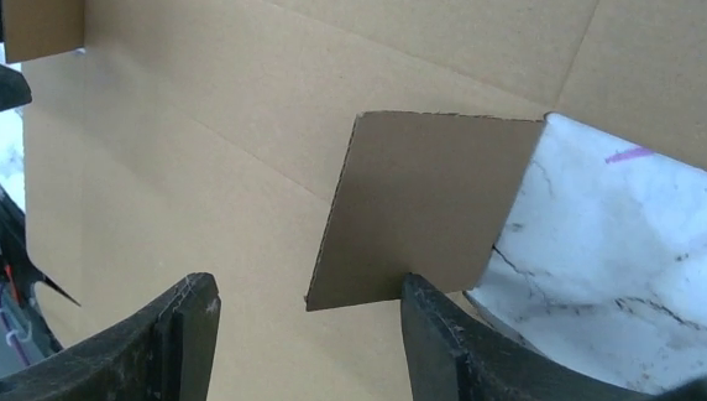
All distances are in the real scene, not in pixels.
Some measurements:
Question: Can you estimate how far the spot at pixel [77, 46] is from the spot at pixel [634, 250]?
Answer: 29.0 cm

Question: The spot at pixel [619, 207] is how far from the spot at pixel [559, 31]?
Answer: 4.6 cm

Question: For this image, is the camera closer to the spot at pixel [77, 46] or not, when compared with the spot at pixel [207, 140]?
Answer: no

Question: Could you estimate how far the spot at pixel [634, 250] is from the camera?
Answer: 13.5 cm

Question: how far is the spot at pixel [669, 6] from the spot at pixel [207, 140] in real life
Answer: 18.0 cm

